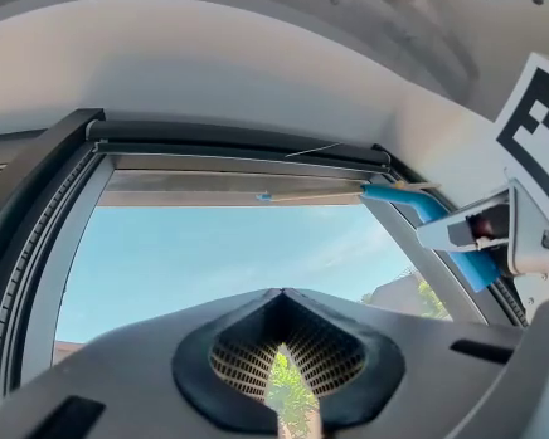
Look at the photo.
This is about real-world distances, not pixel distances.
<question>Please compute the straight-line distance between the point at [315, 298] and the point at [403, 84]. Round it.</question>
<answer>~0.70 meters</answer>
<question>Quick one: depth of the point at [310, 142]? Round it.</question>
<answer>~0.43 meters</answer>
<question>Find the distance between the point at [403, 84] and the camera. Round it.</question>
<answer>~0.44 meters</answer>
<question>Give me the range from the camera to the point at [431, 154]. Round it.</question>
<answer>~0.46 meters</answer>
